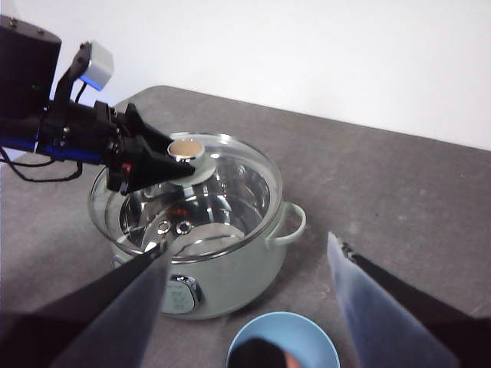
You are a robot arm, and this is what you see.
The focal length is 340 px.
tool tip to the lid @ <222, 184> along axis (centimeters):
39.8
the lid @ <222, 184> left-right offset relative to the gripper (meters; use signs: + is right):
-0.045
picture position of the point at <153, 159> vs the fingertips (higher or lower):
higher
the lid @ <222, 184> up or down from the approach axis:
down
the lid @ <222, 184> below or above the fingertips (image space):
above
